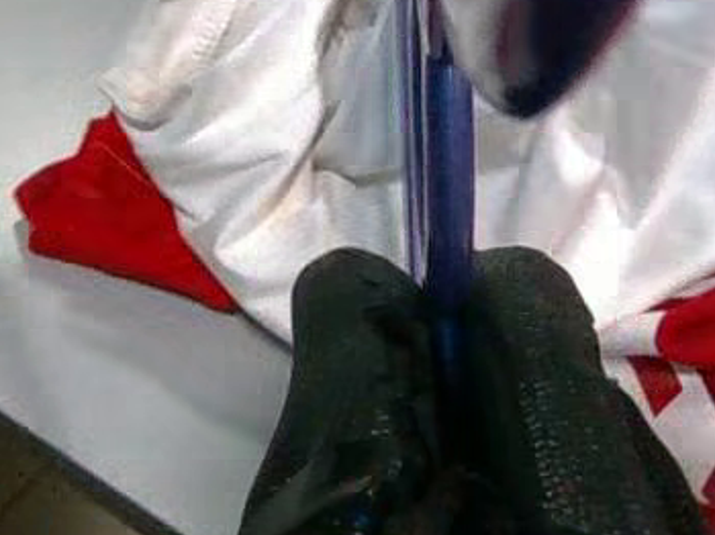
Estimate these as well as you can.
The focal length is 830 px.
[request] If I'm looking through this camera, how far away is the spot at pixel (380,413)? (in cm) Roughly is fine. Leave out the unit.
[reply] 7
[request] Report the depth value at the spot at pixel (393,319). (in cm) Roughly is fine. Leave out the unit.
[reply] 8
[request] What depth would a depth sensor at the camera report for the spot at pixel (474,487)? (in cm) Roughly is fine. Leave out the unit.
[reply] 7
[request] Quick check: how far is the spot at pixel (497,391) from the spot at pixel (370,413)? (in cm) Roughly is fine. Leave out the unit.
[reply] 1
[request] Say whether the spot at pixel (370,413) is located less than 3 cm from the camera that shot this.
[reply] no
